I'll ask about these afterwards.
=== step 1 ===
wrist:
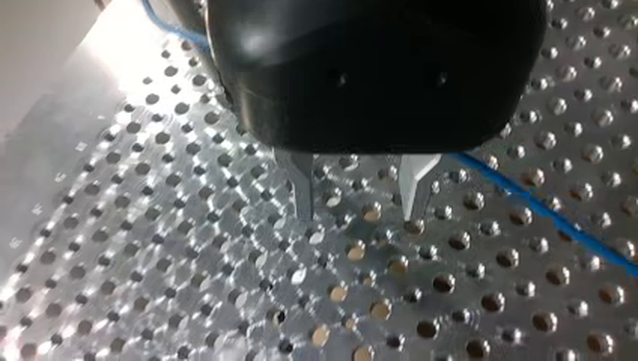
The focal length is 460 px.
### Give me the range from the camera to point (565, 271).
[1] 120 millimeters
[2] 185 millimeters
[2] 185 millimeters

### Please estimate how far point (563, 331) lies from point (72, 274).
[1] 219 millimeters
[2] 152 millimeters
[1] 219 millimeters

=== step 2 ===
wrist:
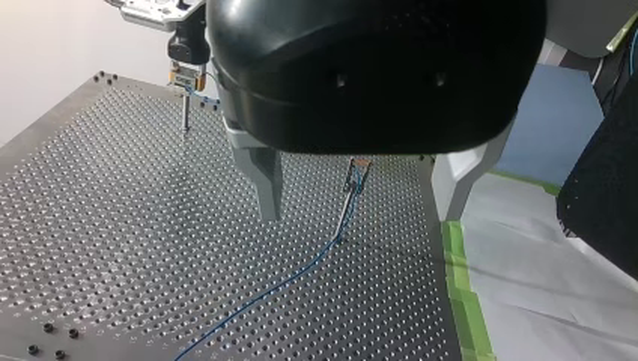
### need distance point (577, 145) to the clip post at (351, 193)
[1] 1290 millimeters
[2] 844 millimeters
[2] 844 millimeters

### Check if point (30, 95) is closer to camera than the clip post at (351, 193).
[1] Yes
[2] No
[2] No

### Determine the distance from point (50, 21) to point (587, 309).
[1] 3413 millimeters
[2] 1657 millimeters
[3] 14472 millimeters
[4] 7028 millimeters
[2] 1657 millimeters

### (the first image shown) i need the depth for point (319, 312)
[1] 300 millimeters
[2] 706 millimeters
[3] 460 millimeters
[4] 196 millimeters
[4] 196 millimeters

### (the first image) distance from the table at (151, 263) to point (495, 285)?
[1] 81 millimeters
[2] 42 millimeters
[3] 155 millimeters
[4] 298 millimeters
[3] 155 millimeters

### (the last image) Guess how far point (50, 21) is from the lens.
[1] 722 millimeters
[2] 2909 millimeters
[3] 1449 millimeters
[3] 1449 millimeters

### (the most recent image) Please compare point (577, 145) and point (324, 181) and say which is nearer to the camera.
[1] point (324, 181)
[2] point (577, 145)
[1] point (324, 181)

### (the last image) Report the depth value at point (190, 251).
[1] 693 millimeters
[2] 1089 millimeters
[1] 693 millimeters

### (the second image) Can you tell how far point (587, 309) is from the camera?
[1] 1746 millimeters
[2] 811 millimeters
[2] 811 millimeters

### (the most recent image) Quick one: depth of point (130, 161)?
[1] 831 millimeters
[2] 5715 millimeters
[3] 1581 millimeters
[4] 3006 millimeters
[1] 831 millimeters

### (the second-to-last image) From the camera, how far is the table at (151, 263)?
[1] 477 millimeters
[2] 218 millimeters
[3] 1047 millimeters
[2] 218 millimeters

